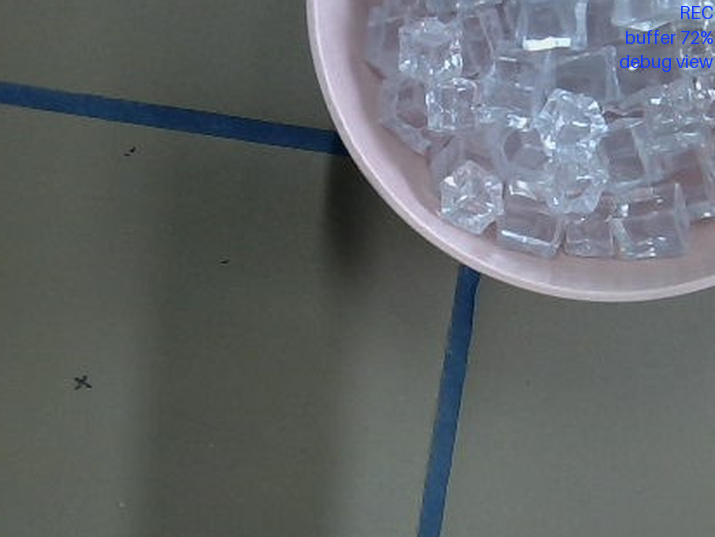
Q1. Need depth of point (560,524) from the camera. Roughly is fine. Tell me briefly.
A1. Point (560,524) is at a depth of 363 mm.

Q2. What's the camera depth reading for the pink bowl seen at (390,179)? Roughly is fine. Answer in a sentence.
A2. The pink bowl seen at (390,179) is at a depth of 288 mm.

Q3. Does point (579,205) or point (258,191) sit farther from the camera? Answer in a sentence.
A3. Comparing point (258,191) and point (579,205), the more distant object is point (258,191).

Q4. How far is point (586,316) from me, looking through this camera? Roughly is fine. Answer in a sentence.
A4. From the viewpoint of this photo, point (586,316) is 359 mm away.

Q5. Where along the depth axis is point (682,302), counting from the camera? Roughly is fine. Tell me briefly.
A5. Measured from the camera, point (682,302) is 355 mm away.

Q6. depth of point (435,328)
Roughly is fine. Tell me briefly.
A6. Point (435,328) lies at roughly 365 mm from the camera.

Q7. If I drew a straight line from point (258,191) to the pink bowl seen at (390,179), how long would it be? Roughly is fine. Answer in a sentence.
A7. The vector from point (258,191) to the pink bowl seen at (390,179) has a length of 100 mm.

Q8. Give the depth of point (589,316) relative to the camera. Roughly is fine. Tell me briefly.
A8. The distance between the lens and point (589,316) is 359 mm.

